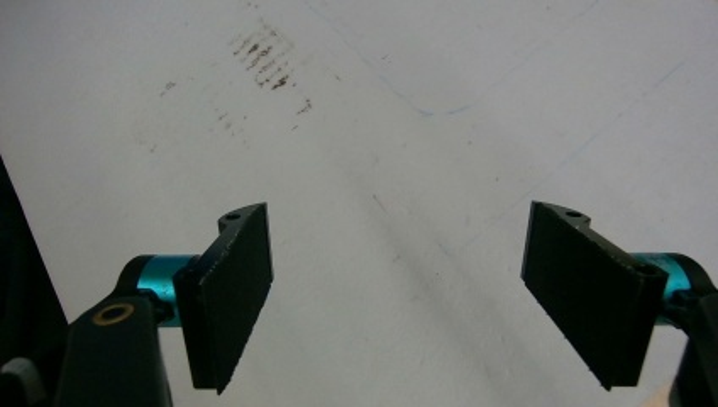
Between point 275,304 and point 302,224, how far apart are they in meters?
0.057

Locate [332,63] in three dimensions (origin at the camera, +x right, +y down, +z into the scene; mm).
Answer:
(-20, -111, 294)

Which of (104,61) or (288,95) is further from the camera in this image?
(104,61)

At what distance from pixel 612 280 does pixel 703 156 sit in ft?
0.755

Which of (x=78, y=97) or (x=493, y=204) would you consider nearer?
(x=493, y=204)

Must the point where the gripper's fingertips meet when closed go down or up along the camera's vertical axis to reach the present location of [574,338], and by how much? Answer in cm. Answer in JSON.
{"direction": "down", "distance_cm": 2.4}

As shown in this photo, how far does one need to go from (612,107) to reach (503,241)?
0.118 meters

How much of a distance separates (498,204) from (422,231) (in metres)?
0.053

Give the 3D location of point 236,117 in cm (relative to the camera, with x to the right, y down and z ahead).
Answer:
(-9.8, -6.9, 29.6)

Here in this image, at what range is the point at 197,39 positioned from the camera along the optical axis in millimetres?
327

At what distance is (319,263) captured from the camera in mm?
251

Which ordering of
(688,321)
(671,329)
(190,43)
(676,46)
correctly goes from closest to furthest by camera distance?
(688,321)
(671,329)
(676,46)
(190,43)

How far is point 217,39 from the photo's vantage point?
323 millimetres

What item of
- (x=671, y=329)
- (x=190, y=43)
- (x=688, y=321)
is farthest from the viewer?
(x=190, y=43)

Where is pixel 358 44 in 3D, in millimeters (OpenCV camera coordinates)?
(0, -126, 294)

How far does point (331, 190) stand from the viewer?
264mm

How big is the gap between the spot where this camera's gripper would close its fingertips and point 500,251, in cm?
14.7

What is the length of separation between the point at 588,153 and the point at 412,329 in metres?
0.161

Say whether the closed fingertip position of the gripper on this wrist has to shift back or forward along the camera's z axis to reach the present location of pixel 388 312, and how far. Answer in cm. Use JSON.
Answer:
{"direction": "forward", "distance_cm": 12.2}

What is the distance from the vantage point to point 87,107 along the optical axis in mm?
330

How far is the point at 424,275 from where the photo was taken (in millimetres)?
236

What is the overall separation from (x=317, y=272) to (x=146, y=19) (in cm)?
29.7

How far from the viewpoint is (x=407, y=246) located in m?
0.244

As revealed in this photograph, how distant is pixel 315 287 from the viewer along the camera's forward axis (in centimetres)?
24.7

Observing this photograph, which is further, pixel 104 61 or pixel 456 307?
pixel 104 61

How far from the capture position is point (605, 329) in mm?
73

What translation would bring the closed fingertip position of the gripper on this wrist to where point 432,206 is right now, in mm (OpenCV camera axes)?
(41, -4, 135)
